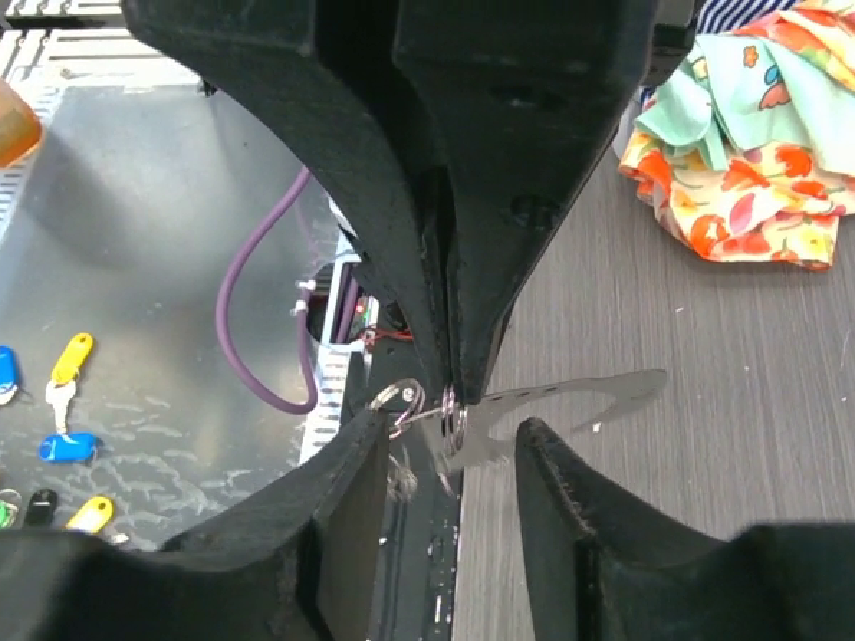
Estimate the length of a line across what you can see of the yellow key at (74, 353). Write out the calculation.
True size: about 4.8 cm
Opposite edges: (59, 384), (85, 334)
Size in pixels = sqrt((85 - 59)^2 + (384 - 334)^2) = 56 px
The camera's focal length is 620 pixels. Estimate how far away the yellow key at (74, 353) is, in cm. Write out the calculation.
Distance from the camera = focal length * true size / size in pixels = 620 * 4.8 / 56 = 53.1 cm
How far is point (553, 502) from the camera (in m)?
0.091
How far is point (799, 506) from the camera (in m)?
0.443
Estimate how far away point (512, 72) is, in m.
0.062
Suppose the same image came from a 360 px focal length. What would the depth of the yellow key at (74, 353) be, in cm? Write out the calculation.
Distance from the camera = focal length * true size / size in pixels = 360 * 4.8 / 56 = 30.9 cm
